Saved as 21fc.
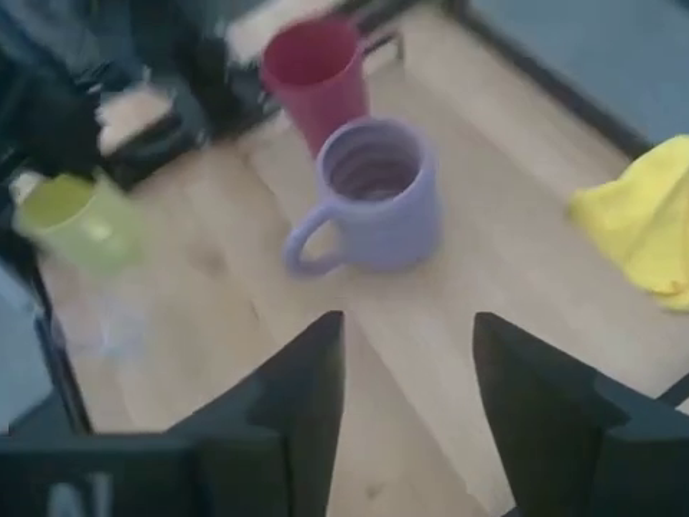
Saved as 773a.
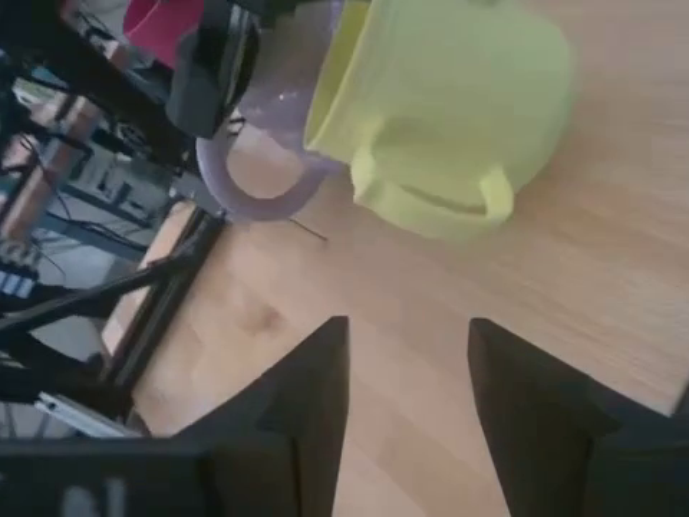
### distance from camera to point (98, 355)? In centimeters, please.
69.2 cm

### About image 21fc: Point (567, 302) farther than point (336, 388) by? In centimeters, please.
27.3 cm

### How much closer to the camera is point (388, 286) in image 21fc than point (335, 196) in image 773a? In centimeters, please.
15.6 cm

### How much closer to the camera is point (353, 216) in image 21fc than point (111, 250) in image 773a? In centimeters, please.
160.8 cm

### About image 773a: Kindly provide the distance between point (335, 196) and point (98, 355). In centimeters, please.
42.3 cm

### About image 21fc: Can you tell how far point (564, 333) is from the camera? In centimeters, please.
35.2 cm

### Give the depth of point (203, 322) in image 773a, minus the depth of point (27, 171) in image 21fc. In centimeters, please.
21.2 cm

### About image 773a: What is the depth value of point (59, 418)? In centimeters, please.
63.5 cm

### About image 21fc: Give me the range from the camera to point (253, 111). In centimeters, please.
71.6 cm

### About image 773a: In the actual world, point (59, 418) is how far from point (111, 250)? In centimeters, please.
142.2 cm

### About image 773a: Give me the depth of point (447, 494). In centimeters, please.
34.1 cm

